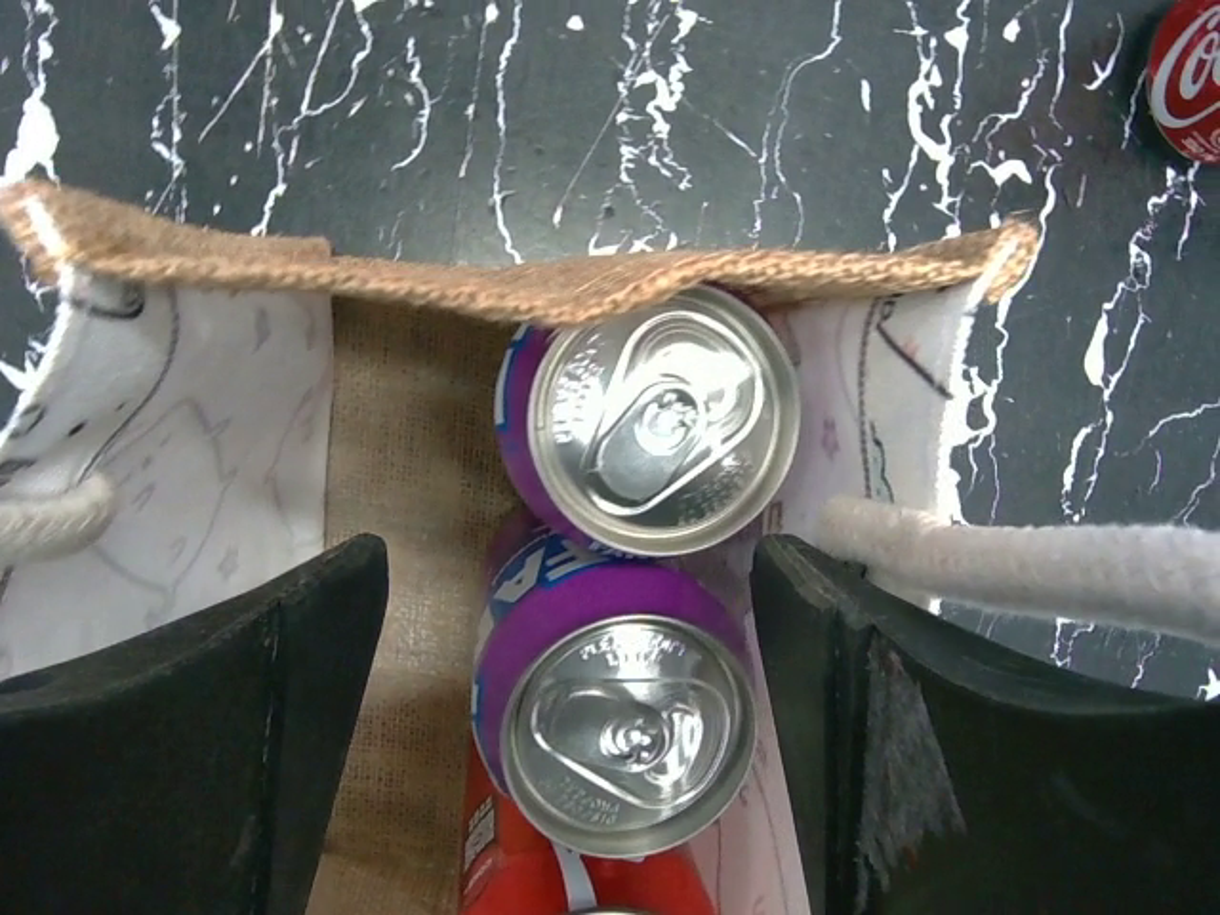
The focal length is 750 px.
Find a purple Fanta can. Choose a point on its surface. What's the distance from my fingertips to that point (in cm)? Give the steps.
Where the fingertips would meet: at (570, 549), depth ≈ 14.9 cm
Purple Fanta can: at (612, 704), depth ≈ 15.1 cm
Forward = object depth − fingertip depth = 15.1 − 14.9 = 0.2 cm
Right of the fingertips ≈ 0.8 cm
Down from the fingertips ≈ 3.2 cm
Total distance = √(forward² + right² + down²) = √(0.2² + 0.8² + 3.2²) = 3.3 cm
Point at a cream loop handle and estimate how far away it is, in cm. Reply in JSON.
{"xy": [40, 525], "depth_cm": 10.5}
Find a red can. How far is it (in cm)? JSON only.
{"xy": [1184, 61], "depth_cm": 25.0}
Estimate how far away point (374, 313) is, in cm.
24.3
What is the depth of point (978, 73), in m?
0.262
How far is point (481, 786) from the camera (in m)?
0.214
